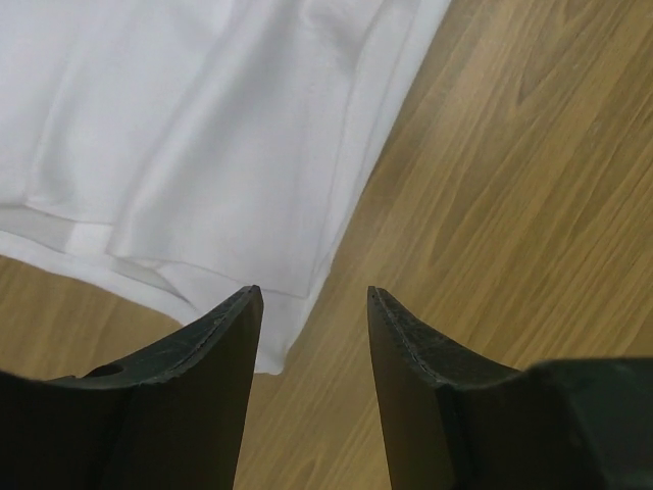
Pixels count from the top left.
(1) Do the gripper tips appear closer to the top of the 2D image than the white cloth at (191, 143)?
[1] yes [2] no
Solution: [2] no
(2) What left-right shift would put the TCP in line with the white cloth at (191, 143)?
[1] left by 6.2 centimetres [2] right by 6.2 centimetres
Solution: [1] left by 6.2 centimetres
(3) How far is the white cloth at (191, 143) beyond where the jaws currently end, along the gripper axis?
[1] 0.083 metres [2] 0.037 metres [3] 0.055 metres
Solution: [1] 0.083 metres
